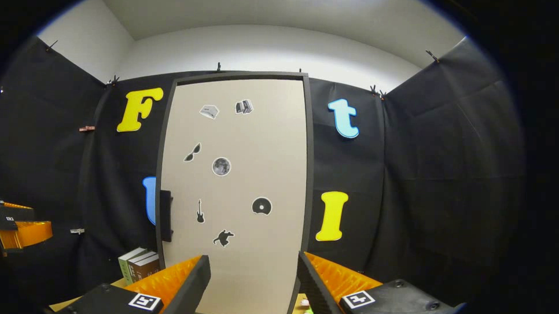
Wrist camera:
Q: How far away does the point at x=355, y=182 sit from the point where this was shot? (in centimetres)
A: 42.2 cm.
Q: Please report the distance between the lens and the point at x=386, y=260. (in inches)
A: 13.2 in.
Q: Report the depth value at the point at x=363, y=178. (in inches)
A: 16.8 in.
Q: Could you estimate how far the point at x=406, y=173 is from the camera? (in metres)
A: 0.363 m.
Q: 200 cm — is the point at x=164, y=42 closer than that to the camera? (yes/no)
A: Yes.
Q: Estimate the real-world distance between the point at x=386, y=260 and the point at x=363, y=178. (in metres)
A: 0.243 m.
